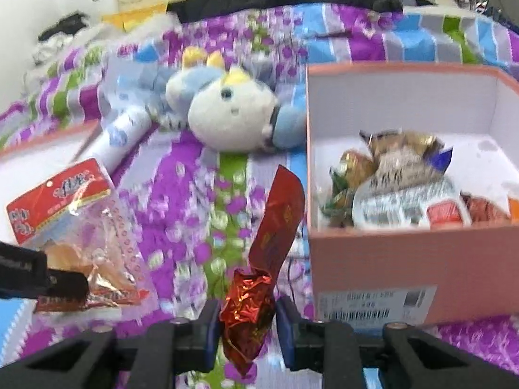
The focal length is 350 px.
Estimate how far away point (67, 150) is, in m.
0.651
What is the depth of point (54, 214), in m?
0.266
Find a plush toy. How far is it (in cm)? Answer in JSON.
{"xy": [231, 111], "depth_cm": 46.1}
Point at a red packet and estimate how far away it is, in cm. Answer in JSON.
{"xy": [246, 314], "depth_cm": 12.8}
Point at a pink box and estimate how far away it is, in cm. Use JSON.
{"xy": [513, 147], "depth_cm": 39.4}
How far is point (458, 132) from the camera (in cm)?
47.6
